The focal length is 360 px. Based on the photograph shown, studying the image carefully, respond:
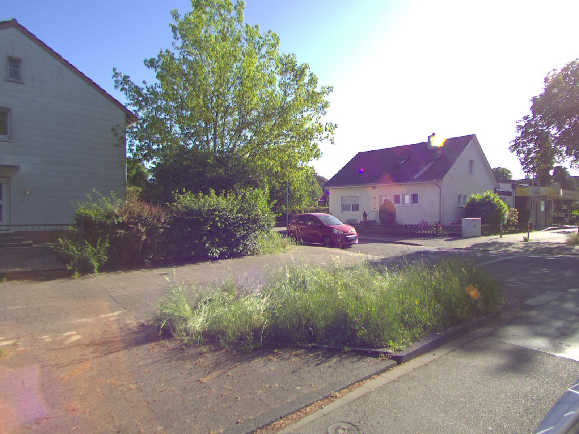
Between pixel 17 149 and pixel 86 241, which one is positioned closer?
pixel 86 241

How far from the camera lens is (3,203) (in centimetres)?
1444

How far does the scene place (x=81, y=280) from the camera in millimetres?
7305

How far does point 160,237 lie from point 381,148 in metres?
27.1

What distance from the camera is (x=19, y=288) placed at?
6.54 metres

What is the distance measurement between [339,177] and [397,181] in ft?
22.8

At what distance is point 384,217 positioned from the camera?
23363 mm

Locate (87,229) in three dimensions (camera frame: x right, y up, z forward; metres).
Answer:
(-4.57, -0.26, 8.16)

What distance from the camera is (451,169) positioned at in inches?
958

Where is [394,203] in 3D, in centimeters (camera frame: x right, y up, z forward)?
(791, 101, 2696)

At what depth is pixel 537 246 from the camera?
52.7ft

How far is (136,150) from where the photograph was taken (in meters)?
14.3

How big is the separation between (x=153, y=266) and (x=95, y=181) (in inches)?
378

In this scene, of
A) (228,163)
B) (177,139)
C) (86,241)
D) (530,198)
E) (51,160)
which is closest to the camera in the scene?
(86,241)

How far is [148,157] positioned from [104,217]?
711cm

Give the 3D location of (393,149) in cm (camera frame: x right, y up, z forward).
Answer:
(922, 577, 3161)

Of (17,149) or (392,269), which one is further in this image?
(17,149)

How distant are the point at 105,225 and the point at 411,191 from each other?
869 inches

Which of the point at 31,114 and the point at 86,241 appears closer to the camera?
the point at 86,241

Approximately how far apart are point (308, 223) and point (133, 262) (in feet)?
31.5

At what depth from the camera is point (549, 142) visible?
20.4 meters

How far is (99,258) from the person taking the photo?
26.7 ft

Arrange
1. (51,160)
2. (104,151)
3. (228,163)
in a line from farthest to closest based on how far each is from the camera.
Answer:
(104,151) > (51,160) > (228,163)
